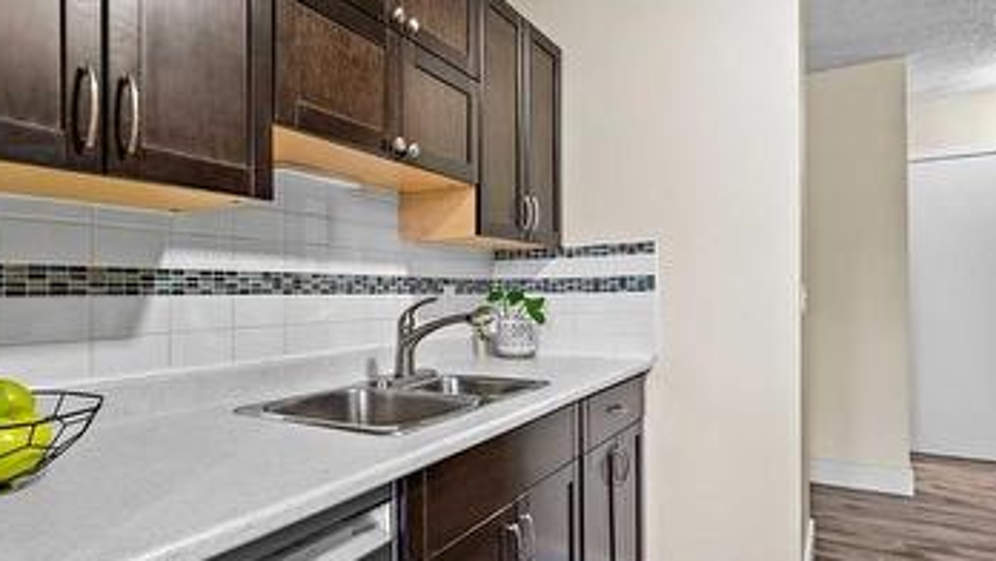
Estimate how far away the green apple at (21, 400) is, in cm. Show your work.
Edges: (16, 380), (16, 421)
True size ≈ 5.2 cm
Size in the image = 421 − 380 = 41 px
Focal length ≈ 640 px
Distance from the camera = focal length × true size / size in the image = 640 × 5.2 / 41 = 81.2 cm
